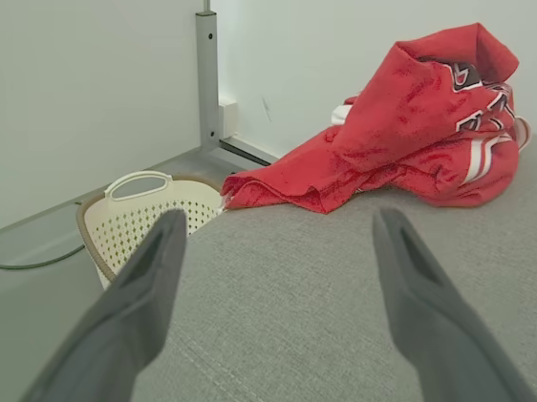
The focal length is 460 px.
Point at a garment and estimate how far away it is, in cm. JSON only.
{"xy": [428, 135], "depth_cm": 35.2}
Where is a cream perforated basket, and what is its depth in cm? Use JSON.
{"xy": [118, 218], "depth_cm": 80.3}
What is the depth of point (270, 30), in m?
0.965
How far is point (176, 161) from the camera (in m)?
1.072
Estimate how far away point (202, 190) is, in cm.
81.7
